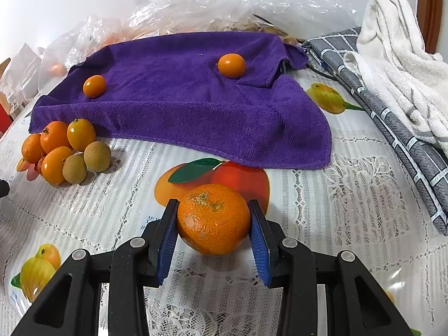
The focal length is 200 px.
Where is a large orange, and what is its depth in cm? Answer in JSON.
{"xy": [213, 217], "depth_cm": 9.3}
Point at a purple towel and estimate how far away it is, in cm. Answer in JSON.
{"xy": [167, 91], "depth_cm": 22.4}
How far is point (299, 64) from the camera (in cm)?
24.9
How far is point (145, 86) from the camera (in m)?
0.240
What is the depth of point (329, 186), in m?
0.130
